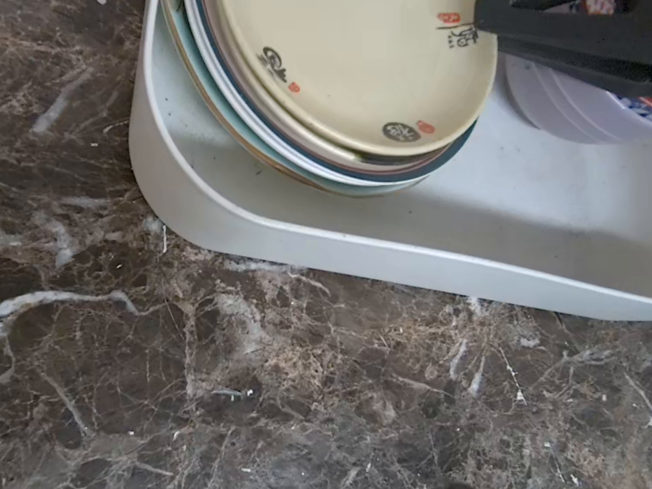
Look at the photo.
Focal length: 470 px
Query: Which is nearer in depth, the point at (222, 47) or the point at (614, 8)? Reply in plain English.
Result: The point at (222, 47) is nearer.
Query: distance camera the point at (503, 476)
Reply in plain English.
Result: About 11.8in from the camera.
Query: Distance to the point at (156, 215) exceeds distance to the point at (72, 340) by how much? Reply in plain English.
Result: The point at (156, 215) is 1.2in farther back.
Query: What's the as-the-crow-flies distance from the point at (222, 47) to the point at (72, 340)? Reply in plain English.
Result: It's about 5.5in.
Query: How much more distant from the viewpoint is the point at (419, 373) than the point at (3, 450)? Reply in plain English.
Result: The point at (419, 373) is 4.7in farther back.
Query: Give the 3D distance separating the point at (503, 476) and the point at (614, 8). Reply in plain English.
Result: approx 9.2in
